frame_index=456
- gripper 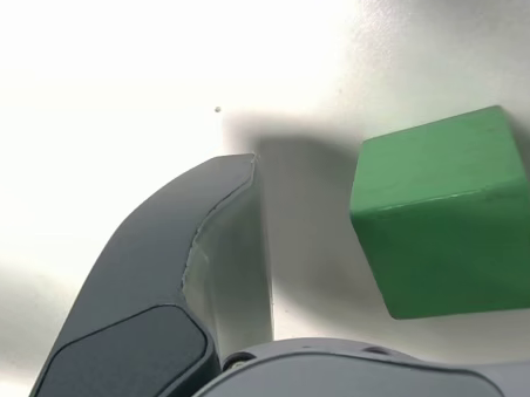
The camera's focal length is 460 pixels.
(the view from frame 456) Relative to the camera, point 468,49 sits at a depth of 12.3 centimetres.
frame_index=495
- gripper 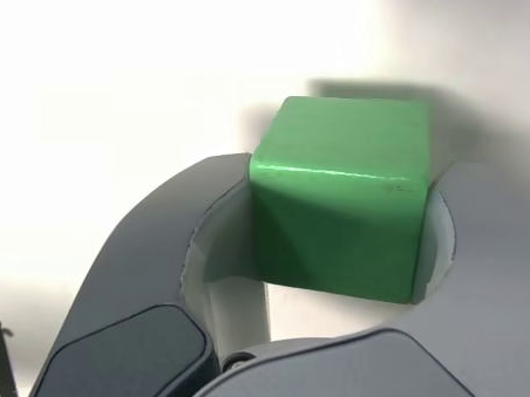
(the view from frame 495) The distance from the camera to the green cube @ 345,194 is 9.9 centimetres.
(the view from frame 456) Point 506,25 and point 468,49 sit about 1.0 centimetres from each other.
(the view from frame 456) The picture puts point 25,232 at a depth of 21.9 centimetres.
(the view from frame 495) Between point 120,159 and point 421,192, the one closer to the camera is point 421,192.
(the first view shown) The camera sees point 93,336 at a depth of 7.1 centimetres.
